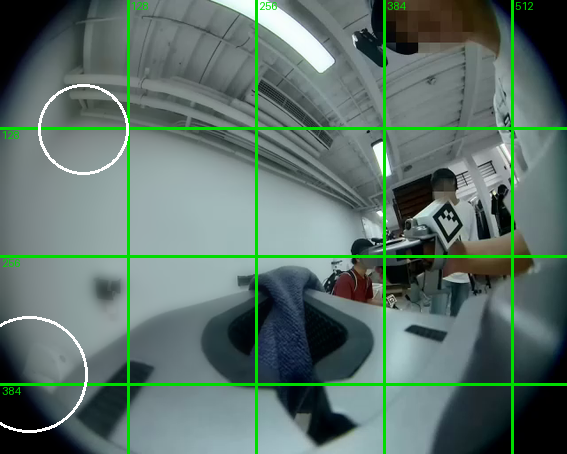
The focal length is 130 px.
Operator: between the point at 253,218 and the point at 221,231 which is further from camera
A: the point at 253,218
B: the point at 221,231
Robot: A
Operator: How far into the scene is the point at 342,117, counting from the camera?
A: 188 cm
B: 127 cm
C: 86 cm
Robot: B
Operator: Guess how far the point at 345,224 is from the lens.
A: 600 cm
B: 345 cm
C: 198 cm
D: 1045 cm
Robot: B
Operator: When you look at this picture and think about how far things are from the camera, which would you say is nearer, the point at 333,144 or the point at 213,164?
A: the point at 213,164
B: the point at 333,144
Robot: A
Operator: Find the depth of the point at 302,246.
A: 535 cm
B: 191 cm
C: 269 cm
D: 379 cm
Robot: B
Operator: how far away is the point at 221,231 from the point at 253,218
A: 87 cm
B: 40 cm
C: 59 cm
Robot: B
